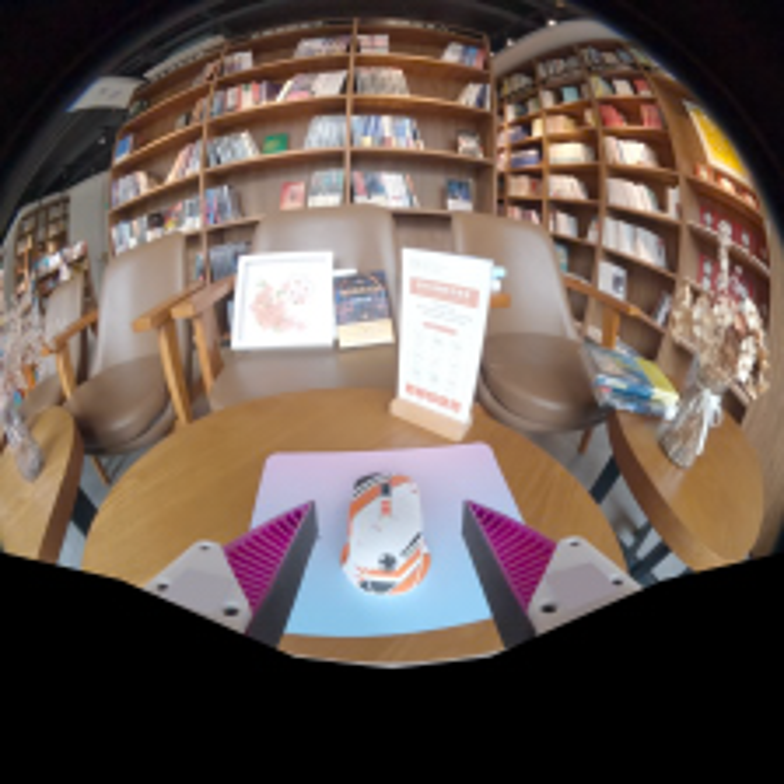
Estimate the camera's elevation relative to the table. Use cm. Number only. 25.0
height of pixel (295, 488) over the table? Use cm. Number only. 0.0
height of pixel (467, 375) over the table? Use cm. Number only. 8.2
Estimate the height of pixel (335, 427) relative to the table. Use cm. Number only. 0.0
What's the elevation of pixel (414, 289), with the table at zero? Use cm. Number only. 16.5
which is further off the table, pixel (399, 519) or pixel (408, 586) pixel (399, 519)
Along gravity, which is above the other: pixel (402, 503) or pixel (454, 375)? pixel (454, 375)
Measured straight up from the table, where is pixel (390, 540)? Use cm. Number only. 3.9
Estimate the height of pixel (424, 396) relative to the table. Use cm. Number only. 3.3
